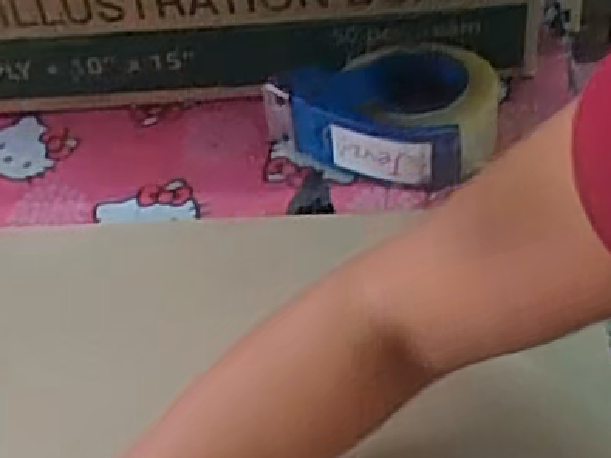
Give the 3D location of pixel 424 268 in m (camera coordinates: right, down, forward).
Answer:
(0.054, 0.018, 0.433)

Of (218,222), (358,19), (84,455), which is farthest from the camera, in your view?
(358,19)

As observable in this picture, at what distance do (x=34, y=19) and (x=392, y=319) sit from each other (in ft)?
1.614

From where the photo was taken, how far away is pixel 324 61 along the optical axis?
0.808 m

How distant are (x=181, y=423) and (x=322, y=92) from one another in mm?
356

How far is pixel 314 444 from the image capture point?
445 mm

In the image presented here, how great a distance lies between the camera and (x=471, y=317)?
1.436ft

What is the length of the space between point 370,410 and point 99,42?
18.80 inches

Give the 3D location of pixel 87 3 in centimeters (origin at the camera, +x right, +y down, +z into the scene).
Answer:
(-17.4, -18.0, 77.4)

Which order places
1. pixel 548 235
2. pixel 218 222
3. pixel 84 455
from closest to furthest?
pixel 548 235, pixel 84 455, pixel 218 222

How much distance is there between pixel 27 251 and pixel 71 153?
0.461ft

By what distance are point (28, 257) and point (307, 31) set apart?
282mm

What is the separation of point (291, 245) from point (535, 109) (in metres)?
0.266

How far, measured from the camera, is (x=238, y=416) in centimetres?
43.5

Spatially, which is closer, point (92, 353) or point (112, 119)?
point (92, 353)

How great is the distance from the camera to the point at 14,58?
32.46 inches

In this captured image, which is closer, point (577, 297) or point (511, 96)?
point (577, 297)

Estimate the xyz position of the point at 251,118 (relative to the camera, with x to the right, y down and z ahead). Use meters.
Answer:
(-0.045, -0.092, 0.802)

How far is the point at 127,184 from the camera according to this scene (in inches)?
30.09

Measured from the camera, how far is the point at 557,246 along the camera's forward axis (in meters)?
0.425

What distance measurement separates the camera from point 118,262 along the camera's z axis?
66.8 centimetres

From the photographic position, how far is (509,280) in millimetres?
433

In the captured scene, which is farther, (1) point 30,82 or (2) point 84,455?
(1) point 30,82
